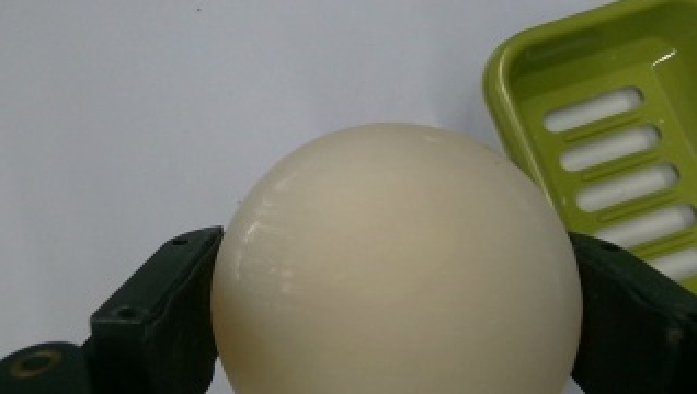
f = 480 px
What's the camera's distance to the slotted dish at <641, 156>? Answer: 193 millimetres
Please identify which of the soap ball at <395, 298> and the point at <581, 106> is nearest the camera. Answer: the soap ball at <395, 298>
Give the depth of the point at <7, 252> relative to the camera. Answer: 207 millimetres
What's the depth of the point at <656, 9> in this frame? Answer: 181 millimetres
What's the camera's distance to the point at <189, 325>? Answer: 74 millimetres
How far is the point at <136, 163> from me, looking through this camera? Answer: 213 millimetres
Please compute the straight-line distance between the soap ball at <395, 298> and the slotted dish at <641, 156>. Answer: 165 millimetres
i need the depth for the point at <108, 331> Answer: 62 millimetres
